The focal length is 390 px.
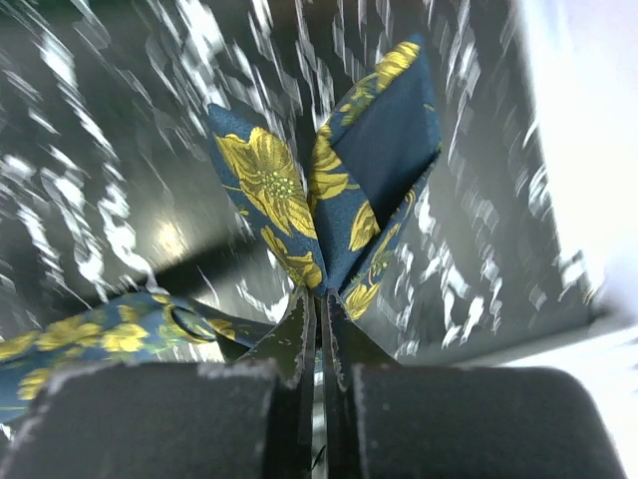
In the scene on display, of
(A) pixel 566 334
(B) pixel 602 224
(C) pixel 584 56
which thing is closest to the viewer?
(C) pixel 584 56

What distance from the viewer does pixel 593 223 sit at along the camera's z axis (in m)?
0.359

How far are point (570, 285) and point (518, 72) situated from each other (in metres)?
0.207

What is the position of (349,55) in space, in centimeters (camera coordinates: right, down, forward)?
(2.2, -15.7, 32.4)

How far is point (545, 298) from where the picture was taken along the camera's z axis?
38.0 centimetres

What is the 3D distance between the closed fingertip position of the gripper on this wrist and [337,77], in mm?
240

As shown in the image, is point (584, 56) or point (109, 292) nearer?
point (584, 56)

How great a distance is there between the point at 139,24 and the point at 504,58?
1.000ft

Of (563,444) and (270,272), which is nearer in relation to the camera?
(563,444)

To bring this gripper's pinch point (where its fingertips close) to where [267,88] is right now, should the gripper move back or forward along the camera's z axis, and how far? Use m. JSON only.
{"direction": "forward", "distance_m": 0.180}

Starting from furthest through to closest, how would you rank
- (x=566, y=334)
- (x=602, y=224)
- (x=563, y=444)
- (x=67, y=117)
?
1. (x=566, y=334)
2. (x=602, y=224)
3. (x=67, y=117)
4. (x=563, y=444)

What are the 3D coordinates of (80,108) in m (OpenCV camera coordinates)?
(-0.208, -0.116, 0.331)

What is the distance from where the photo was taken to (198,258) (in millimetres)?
366

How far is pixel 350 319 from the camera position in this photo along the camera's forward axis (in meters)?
0.107

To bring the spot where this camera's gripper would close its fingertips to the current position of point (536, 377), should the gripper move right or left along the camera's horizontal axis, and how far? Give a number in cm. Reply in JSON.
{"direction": "right", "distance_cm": 2.0}

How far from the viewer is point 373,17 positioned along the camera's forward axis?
1.040 feet

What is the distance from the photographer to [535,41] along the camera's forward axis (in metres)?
0.322

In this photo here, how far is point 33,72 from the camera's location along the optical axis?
32.4cm

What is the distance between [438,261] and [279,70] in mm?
222

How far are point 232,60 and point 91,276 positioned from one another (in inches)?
9.41

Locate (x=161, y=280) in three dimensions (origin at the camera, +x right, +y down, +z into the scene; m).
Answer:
(-0.153, 0.035, 0.370)

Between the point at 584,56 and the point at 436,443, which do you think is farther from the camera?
the point at 584,56

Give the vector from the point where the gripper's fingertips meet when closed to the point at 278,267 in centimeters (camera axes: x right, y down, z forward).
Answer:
(-4.0, 0.3, 21.9)

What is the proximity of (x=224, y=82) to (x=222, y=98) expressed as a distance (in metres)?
0.013

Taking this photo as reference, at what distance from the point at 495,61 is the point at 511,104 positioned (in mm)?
38

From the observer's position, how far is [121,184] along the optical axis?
34.7 cm

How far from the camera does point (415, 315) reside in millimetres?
382
